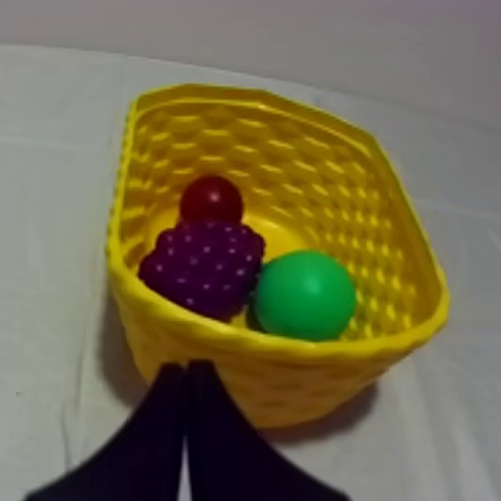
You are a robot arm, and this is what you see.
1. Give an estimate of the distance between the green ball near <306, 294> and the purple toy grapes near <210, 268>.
6.1 centimeters
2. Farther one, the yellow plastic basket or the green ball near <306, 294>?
the yellow plastic basket
